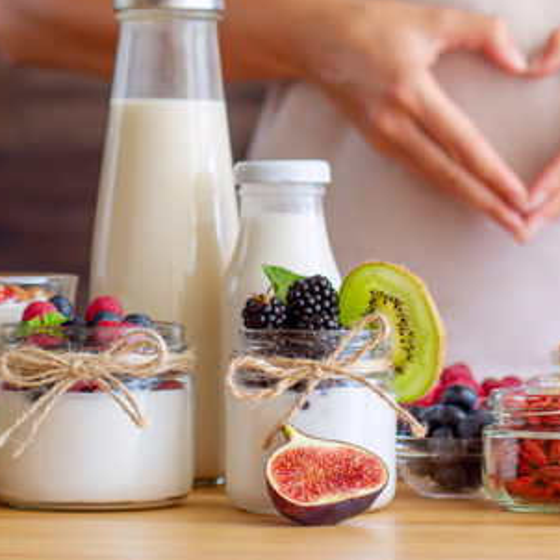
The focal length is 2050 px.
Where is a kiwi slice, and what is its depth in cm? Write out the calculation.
Position in the image: (403, 319)
Edge pixels: (364, 264), (434, 382)
Apparent size = sqrt((434 - 364)^2 + (382 - 264)^2) = 137 px
Physical size: about 6.1 cm
Depth = focal length * physical size / apparent size = 2050 * 6.1 / 137 = 91.3 cm
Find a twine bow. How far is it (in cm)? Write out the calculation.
Position in the image: (84, 369)
Edge pixels: (4, 381), (190, 355)
Apparent size = sqrt((190 - 4)^2 + (381 - 355)^2) = 188 px
Physical size: about 8.0 cm
Depth = focal length * physical size / apparent size = 2050 * 8.0 / 188 = 87.2 cm
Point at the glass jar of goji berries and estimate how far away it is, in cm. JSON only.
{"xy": [553, 445], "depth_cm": 88.6}
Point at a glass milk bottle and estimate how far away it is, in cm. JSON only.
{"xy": [169, 186], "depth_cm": 97.0}
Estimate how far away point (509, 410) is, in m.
0.89
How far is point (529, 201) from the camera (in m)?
1.23
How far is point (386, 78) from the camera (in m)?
1.23
